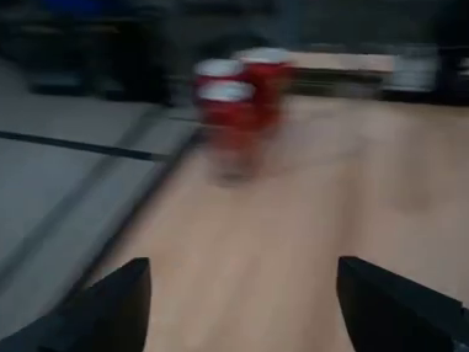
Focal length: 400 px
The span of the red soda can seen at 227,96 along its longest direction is 12.7 cm.
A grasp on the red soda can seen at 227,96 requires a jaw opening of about 6.2 cm.
